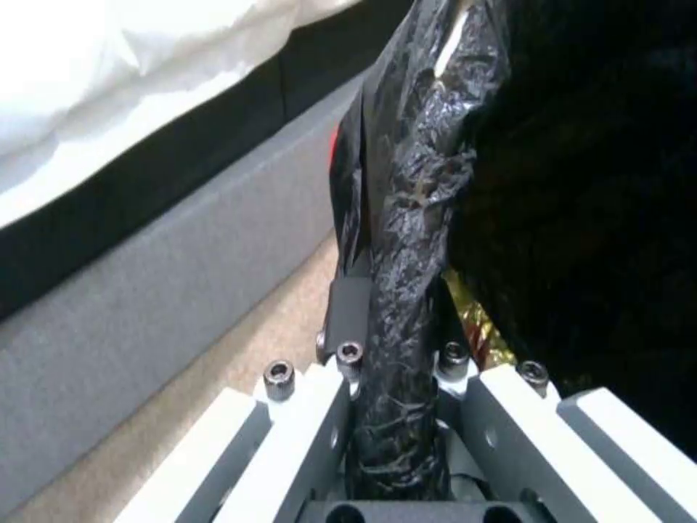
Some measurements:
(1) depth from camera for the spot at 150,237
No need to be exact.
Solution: 39 cm
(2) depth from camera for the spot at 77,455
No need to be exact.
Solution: 41 cm
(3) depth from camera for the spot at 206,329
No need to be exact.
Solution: 50 cm
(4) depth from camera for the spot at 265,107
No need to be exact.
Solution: 49 cm
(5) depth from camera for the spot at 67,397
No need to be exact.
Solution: 38 cm
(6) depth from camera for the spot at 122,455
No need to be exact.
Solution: 42 cm
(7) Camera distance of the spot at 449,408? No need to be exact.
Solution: 10 cm
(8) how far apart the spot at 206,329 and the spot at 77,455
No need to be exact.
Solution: 18 cm
